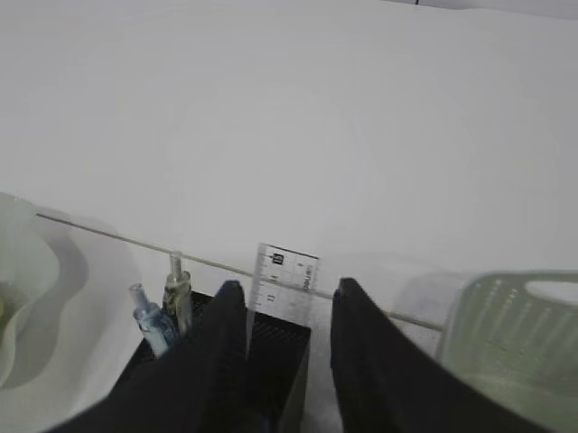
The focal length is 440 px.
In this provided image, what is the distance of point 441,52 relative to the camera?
1.979 feet

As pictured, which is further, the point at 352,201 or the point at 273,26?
the point at 273,26

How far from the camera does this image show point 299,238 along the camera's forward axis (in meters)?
0.379

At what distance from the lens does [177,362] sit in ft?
0.259

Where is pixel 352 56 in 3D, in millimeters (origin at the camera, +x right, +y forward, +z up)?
(83, 599, 193)

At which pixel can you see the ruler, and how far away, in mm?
[285,281], 200 mm

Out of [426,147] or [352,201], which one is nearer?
[352,201]

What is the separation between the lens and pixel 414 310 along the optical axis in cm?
33.2

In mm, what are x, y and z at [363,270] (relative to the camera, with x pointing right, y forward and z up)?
(59, 357, -57)

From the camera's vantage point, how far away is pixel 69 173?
43.8cm

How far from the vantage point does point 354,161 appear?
1.473ft

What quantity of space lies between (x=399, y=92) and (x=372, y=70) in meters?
0.057

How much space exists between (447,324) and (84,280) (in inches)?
10.69

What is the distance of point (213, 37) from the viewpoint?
64.0 centimetres

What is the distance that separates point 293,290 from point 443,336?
0.311 ft

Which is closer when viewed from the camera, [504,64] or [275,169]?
[275,169]

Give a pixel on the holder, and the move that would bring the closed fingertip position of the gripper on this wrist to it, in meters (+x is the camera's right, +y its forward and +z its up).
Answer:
(280, 360), offset (-0.003, 0.077, -0.046)

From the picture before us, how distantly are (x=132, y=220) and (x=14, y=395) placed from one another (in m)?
0.157

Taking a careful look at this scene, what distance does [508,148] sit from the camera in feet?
1.518
